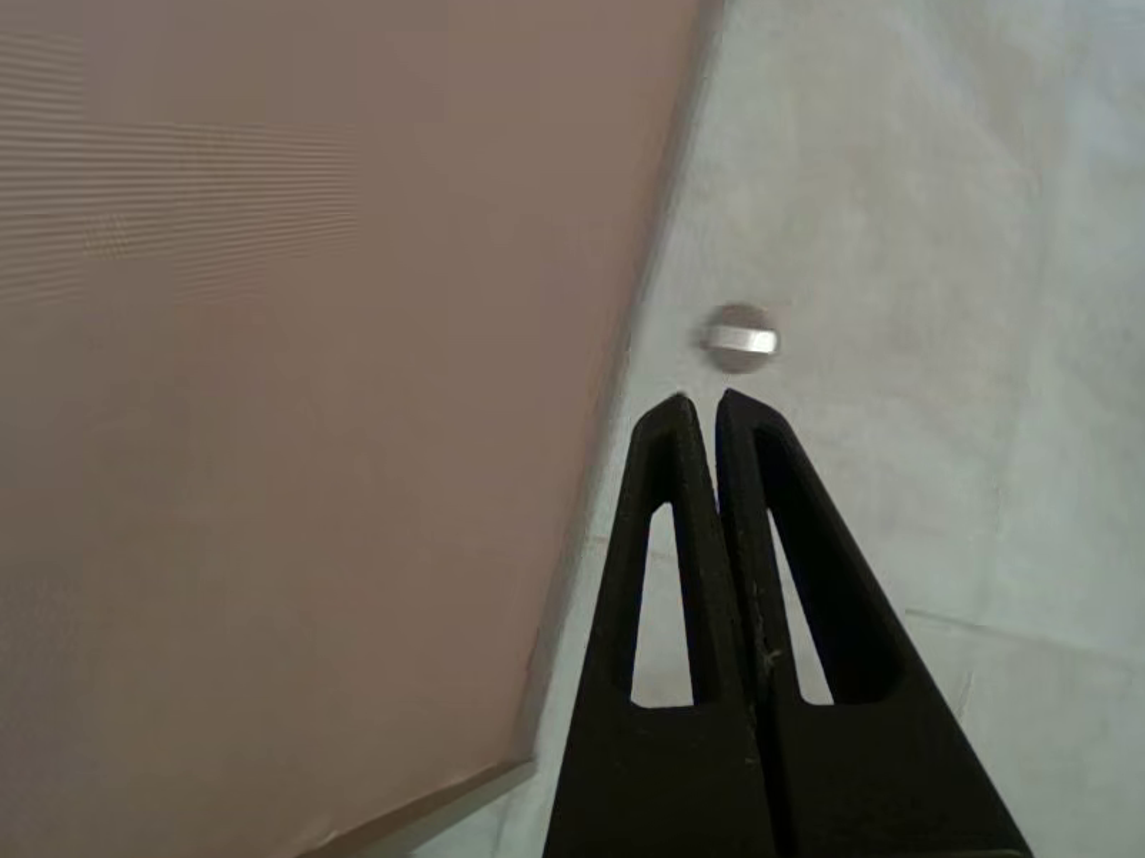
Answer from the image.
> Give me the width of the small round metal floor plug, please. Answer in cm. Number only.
6.1
